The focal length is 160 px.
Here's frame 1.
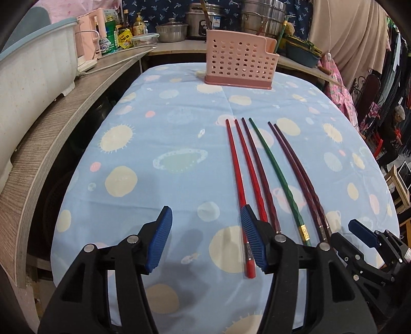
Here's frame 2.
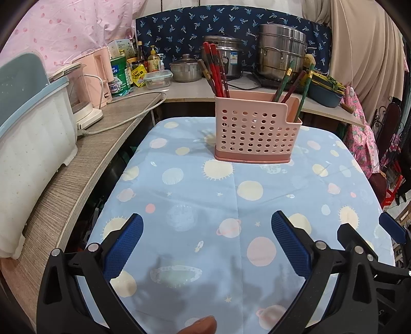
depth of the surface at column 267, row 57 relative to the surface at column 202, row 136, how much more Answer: 189 mm
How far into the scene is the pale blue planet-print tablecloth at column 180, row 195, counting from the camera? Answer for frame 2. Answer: 286 mm
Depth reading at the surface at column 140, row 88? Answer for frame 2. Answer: 732 mm
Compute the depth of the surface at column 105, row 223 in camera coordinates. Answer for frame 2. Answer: 237 mm
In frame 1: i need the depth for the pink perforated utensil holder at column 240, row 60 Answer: 308 mm
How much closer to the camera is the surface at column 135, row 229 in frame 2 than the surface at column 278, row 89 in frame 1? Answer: 285 mm
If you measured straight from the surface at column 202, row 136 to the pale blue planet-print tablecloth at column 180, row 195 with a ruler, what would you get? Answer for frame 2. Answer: 199 mm
